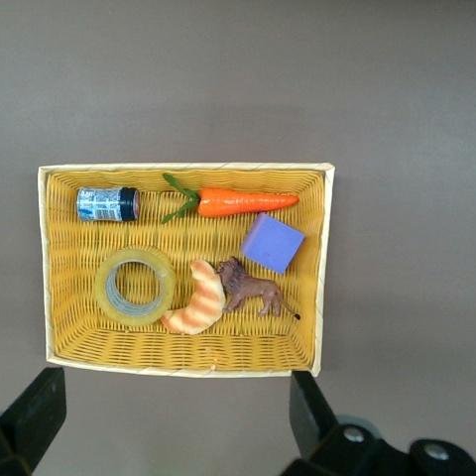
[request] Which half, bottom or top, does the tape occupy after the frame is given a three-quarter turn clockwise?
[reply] Bottom.
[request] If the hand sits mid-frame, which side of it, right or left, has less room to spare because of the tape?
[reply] Left.
